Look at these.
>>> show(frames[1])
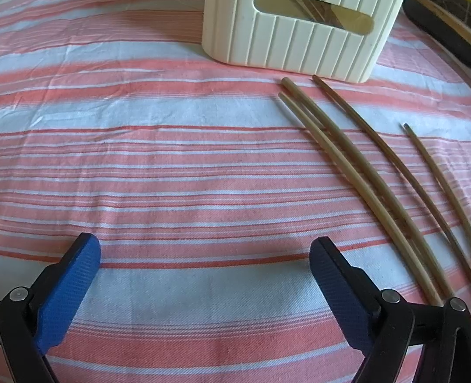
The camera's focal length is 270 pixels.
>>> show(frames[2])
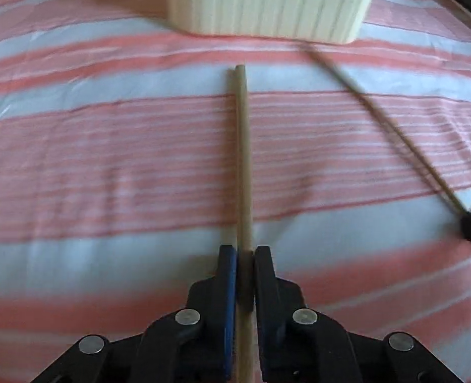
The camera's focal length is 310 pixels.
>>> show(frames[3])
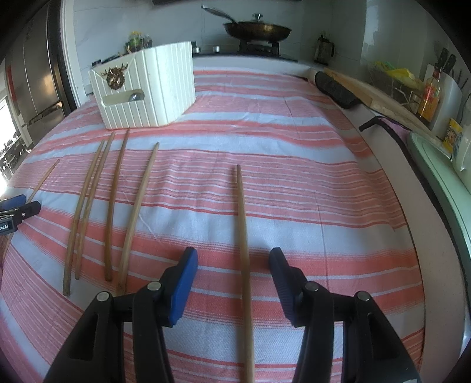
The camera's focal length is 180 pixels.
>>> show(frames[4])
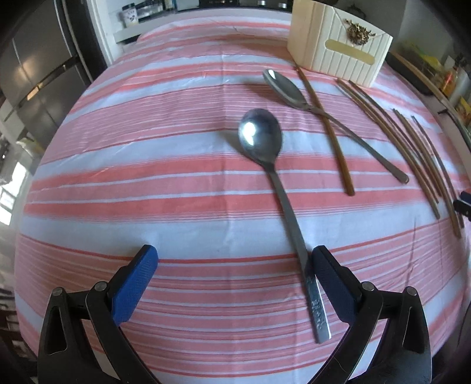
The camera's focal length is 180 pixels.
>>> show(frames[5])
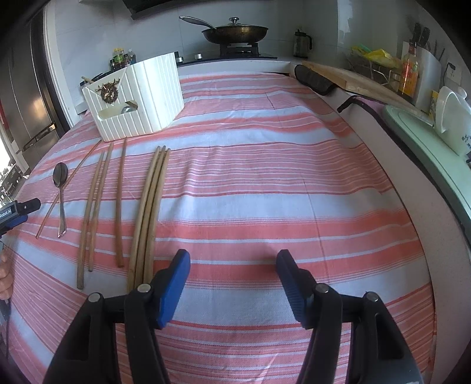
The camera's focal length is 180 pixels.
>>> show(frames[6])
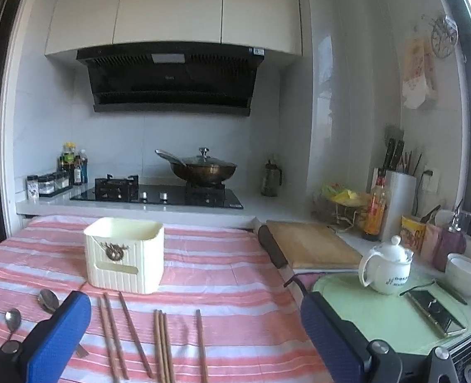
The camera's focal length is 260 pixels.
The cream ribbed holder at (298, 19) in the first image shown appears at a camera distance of 0.163 m.
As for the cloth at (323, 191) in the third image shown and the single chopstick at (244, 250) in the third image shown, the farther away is the cloth.
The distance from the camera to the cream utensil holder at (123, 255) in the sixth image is 0.456 m.
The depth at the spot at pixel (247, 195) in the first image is 0.137 m.
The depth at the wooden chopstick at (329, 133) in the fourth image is 0.158 m.
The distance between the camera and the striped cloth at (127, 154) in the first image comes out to 0.137 m.
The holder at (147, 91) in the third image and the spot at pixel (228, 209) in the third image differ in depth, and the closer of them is the spot at pixel (228, 209) in the third image.
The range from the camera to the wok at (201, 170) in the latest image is 1.098 m.
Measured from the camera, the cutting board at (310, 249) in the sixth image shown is 0.626 m away.
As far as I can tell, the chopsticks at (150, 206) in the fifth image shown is 0.162 m from the camera.
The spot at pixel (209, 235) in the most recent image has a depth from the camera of 0.862 m.
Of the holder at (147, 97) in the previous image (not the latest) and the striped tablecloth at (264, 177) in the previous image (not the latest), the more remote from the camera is the holder.
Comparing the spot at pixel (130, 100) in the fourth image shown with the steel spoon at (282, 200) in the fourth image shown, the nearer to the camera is the steel spoon at (282, 200) in the fourth image shown.
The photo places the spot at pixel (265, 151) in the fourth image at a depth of 0.135 m.
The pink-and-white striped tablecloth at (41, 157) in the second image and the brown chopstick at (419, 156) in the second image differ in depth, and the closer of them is the pink-and-white striped tablecloth.
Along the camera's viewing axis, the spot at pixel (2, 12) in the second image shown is 0.232 m out.
